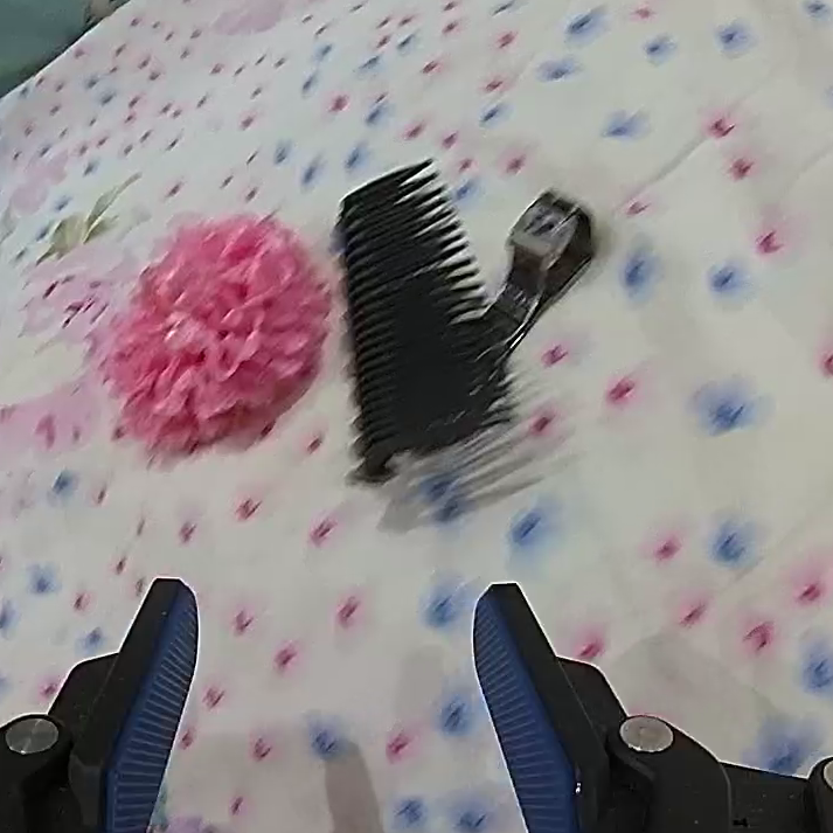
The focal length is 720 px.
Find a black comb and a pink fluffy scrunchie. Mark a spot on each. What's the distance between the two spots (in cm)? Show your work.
Black comb: at (430, 351), depth ≈ 21.0 cm
Pink fluffy scrunchie: at (216, 340), depth ≈ 23.8 cm
Offset in the image plane ≈ 6.7 cm
Depth offset = 23.8 - 21.0 = 2.8 cm
Total distance = sqrt(offset in the image plane^2 + depth offset^2) = sqrt(6.7^2 + 2.8^2) = 7.3 cm
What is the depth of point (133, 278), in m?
0.358
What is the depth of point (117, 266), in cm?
36.8
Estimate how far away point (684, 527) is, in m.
0.142
